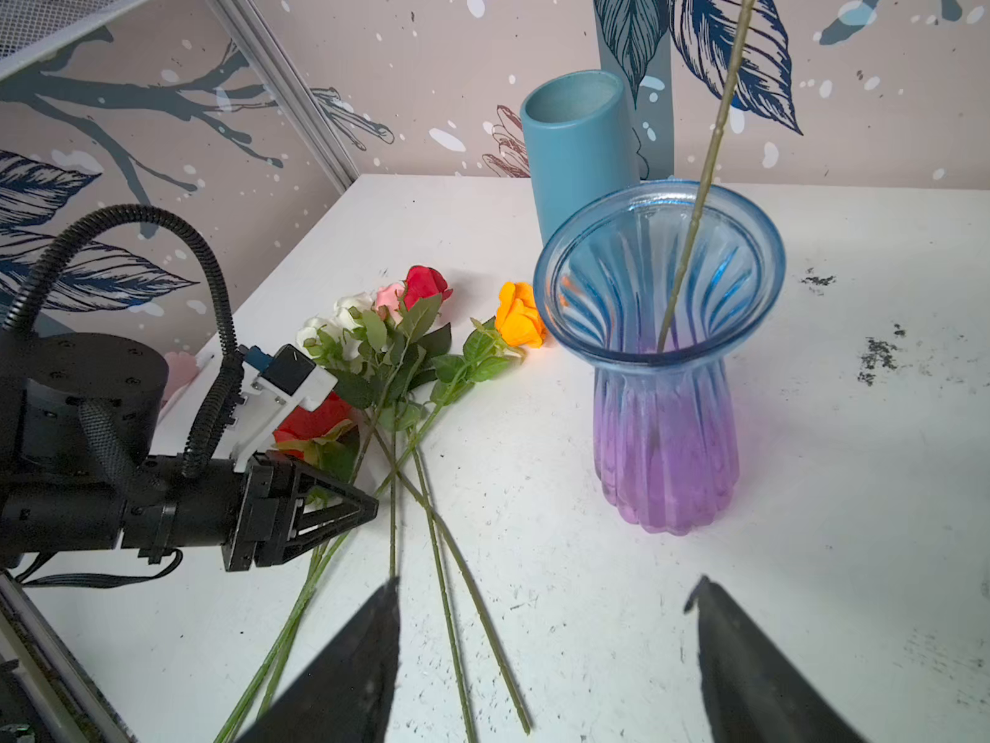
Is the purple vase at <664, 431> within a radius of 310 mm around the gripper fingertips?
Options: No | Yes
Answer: Yes
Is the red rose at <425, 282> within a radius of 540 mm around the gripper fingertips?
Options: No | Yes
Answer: Yes
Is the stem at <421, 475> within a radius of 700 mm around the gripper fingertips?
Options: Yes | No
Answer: Yes
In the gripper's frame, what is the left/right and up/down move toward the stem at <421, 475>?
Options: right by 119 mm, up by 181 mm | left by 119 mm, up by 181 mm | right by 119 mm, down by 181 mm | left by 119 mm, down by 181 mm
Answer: left by 119 mm, down by 181 mm
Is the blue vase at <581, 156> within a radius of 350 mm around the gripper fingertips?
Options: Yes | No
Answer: Yes
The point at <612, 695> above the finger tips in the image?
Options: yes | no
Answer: no
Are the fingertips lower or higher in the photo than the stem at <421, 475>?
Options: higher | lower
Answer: lower
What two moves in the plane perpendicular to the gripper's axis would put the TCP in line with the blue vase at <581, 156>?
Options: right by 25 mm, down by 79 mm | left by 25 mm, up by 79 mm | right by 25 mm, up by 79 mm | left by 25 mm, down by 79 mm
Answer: right by 25 mm, up by 79 mm
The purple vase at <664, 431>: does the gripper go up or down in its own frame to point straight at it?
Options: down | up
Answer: down
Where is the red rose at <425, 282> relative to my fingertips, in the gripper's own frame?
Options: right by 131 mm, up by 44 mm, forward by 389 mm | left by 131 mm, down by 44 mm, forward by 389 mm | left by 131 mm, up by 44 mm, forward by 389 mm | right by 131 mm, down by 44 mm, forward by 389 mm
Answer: left by 131 mm, down by 44 mm, forward by 389 mm
